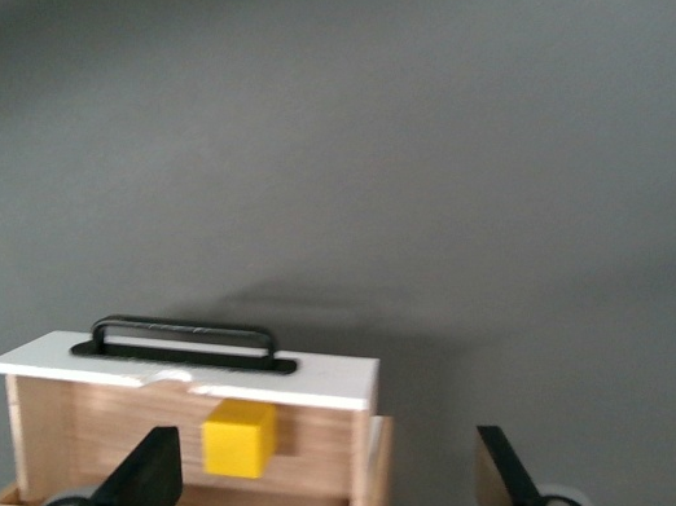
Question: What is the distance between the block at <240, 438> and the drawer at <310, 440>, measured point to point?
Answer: Approx. 73 mm

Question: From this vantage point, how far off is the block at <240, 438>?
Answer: Approx. 409 mm

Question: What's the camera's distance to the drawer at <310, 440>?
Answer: Approx. 453 mm

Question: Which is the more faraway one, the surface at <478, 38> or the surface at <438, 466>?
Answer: The surface at <438, 466>

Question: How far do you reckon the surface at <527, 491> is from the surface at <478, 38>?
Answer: Approx. 452 mm

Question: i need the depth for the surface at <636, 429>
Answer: Approx. 529 mm

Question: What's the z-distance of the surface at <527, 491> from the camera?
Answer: Approx. 111 mm

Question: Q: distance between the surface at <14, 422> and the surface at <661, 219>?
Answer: Approx. 630 mm

